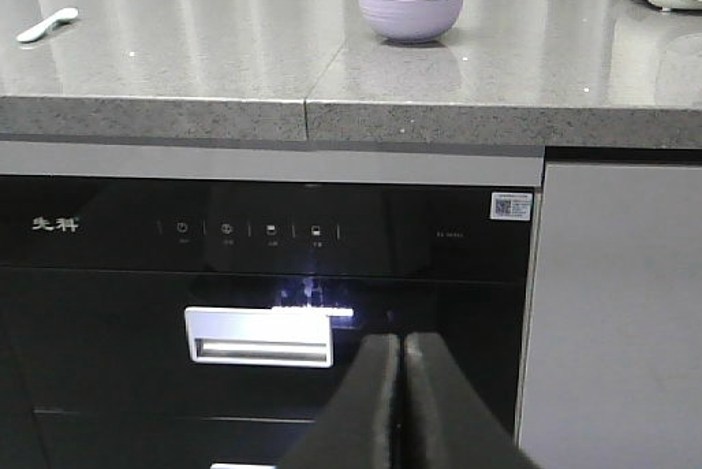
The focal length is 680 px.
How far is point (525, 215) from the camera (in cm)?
67.0
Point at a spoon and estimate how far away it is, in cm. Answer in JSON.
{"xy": [48, 26], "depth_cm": 87.3}
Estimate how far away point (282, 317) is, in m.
0.748
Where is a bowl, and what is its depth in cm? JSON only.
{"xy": [410, 10], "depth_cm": 77.4}
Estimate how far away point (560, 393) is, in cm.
76.7
